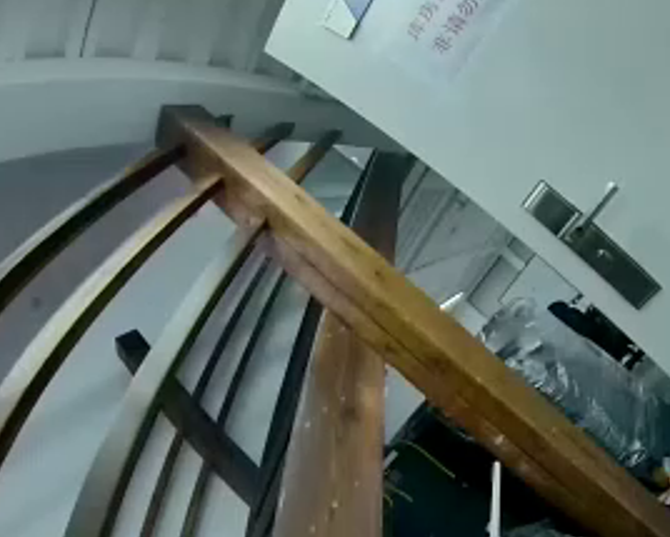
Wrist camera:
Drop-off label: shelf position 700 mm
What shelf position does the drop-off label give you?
700 mm
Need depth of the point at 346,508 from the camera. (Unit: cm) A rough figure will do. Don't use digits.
sixty-three centimetres
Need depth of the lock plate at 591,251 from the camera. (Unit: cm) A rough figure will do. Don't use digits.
sixty-seven centimetres
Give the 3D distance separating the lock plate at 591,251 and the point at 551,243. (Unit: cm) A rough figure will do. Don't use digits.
nine centimetres
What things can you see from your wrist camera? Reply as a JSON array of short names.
["wooden beams", "curved slats", "white door", "door handle", "paper sign", "clear plastic wrapping"]
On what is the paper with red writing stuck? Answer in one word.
Door
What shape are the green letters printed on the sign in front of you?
The writing is red Chinese characters, not green letters.
